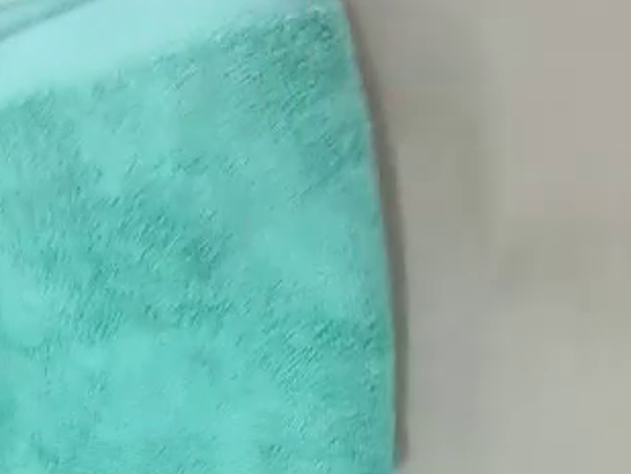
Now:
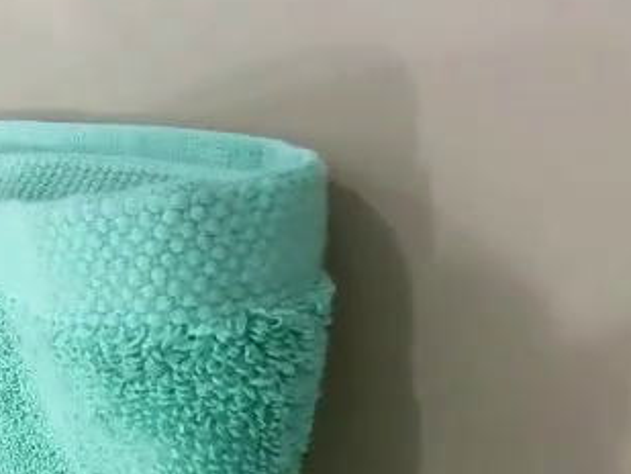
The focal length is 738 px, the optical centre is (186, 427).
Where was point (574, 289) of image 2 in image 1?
out of view
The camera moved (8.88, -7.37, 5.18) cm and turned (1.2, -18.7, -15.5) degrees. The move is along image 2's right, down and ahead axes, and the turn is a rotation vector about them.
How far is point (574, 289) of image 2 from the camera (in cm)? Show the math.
Match in image 1: out of view, so can't triangulate
Estimated depth ~ 9.8 cm
